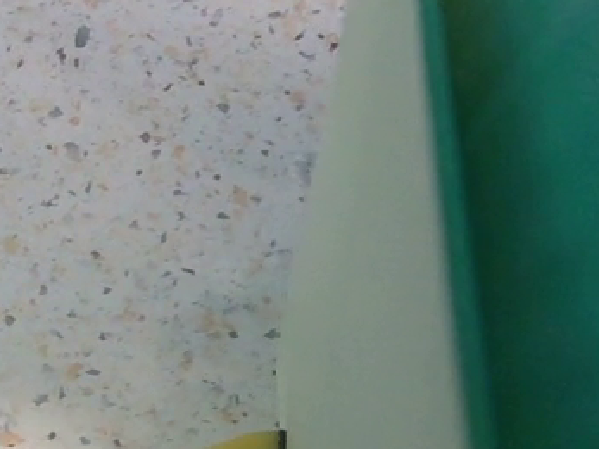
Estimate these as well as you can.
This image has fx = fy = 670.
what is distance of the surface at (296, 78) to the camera Roughly 16.7 centimetres
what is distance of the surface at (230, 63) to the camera Roughly 16.5 centimetres
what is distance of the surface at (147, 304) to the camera Roughly 15.3 centimetres
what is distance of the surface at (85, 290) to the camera Roughly 15.2 centimetres
